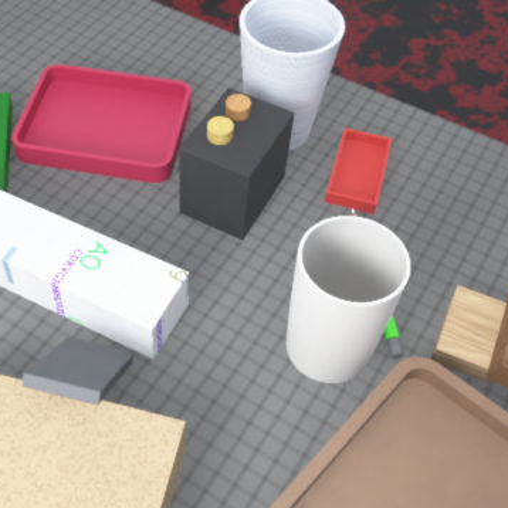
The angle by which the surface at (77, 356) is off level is 42 degrees.
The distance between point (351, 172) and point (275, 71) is 106 millimeters.
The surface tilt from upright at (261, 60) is 6 degrees.
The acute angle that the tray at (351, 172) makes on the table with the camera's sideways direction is 75 degrees.
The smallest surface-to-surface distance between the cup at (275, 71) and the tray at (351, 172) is 25 millimeters.
